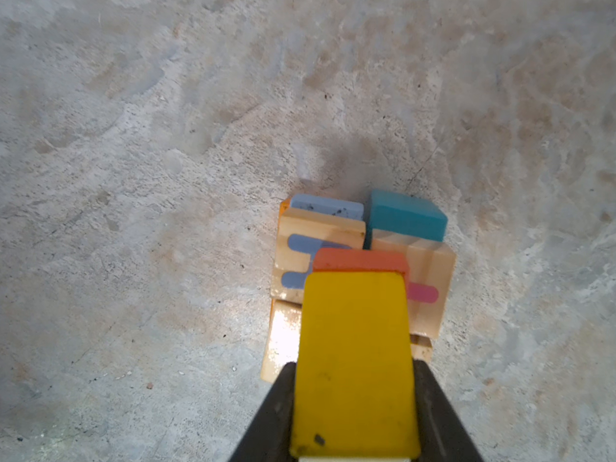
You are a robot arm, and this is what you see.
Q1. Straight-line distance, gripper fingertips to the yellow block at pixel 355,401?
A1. 1.6 cm

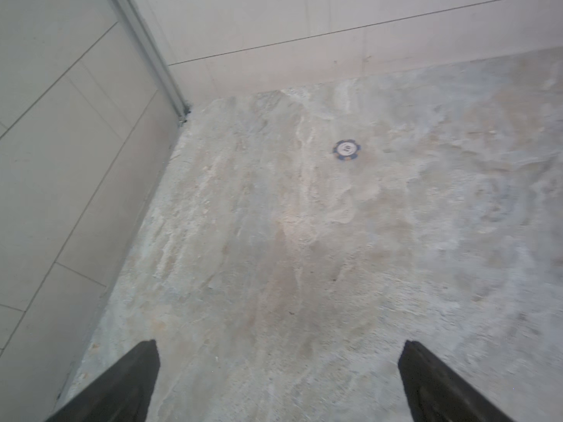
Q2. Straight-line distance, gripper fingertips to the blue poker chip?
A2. 34.2 cm

